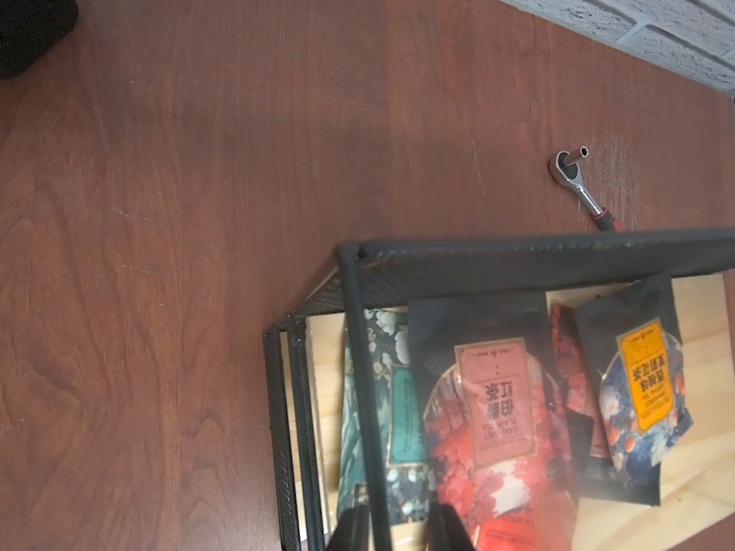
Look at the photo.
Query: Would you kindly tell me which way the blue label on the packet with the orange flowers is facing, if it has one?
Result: That packet's label is actually yellow-orange, not blue.
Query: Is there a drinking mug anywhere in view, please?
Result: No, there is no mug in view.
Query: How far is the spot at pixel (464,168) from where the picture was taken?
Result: The camera is 385 millimeters from the spot at pixel (464,168).
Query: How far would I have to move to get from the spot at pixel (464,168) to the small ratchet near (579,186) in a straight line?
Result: That's roughly 153 millimeters.
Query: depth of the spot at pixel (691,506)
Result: Maybe 197 millimeters.
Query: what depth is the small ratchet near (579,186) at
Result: The small ratchet near (579,186) sits about 421 millimeters away.
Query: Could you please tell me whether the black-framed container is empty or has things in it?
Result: It has several decorated tea packets in it.
